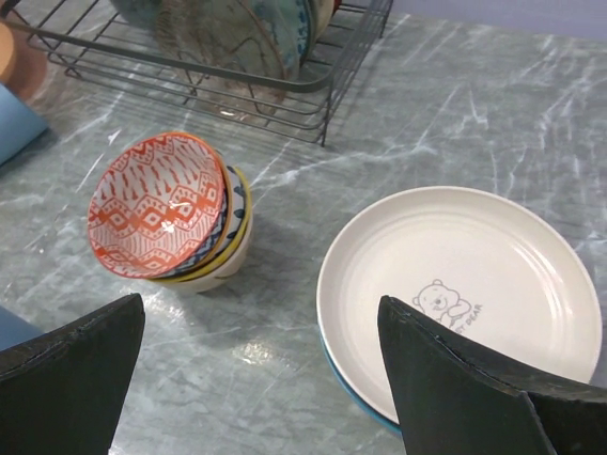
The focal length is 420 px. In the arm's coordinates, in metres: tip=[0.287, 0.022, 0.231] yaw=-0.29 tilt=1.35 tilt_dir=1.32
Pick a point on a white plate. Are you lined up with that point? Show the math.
White plate: at (465, 255)
Where the gripper would land if lowered vertically: (316, 397)
Gap right in the image ≈ 0.131 m
Gap up in the image ≈ 0.104 m
Image right, in the arm's axes = (cos(yaw), sin(yaw)) = (cos(-0.29), sin(-0.29)) = (0.958, -0.286)
Image up, in the arm's axes = (-sin(yaw), cos(yaw)) = (0.286, 0.958)
Move = gap right × image right + gap up × image up = 0.131 × (0.958, -0.286) + 0.104 × (0.286, 0.958) = (0.155, 0.062) m
New position = tip + move = (0.287, 0.022) + (0.155, 0.062) = (0.442, 0.084) m
Distance to move = √(0.155² + 0.062²) = 0.167 m
Lined up (within 0.02 m)? 0.167 ≥ 0.02, so no
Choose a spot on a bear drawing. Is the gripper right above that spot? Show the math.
Bear drawing: at (439, 301)
Where the gripper would land if lowered vertically: (316, 397)
Gap right in the image ≈ 0.104 m
Gap up in the image ≈ 0.067 m
Image right, in the arm's axes = (cos(yaw), sin(yaw)) = (cos(-0.29), sin(-0.29)) = (0.958, -0.286)
Image up, in the arm's axes = (-sin(yaw), cos(yaw)) = (0.286, 0.958)
Move = gap right × image right + gap up × image up = 0.104 × (0.958, -0.286) + 0.067 × (0.286, 0.958) = (0.119, 0.034) m
New position = tip + move = (0.287, 0.022) + (0.119, 0.034) = (0.406, 0.056) m
Distance to move = √(0.119² + 0.034²) = 0.124 m
Lined up (within 0.02 m)? 0.124 ≥ 0.02, so no
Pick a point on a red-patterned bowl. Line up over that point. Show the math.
Red-patterned bowl: at (159, 197)
Where the gripper would land if lowered vertically: (316, 397)
Gap right in the image ≈ -0.122 m
Gap up in the image ≈ 0.159 m
Image right, in the arm's axes = (cos(yaw), sin(yaw)) = (cos(-0.29), sin(-0.29)) = (0.958, -0.286)
Image up, in the arm's axes = (-sin(yaw), cos(yaw)) = (0.286, 0.958)
Move = gap right × image right + gap up × image up = -0.122 × (0.958, -0.286) + 0.159 × (0.286, 0.958) = (-0.071, 0.187) m
New position = tip + move = (0.287, 0.022) + (-0.071, 0.187) = (0.216, 0.209) m
Distance to move = √((-0.071)² + 0.187²) = 0.200 m
Lined up to begin with (within 0.02 m)? 0.200 ≥ 0.02, so no
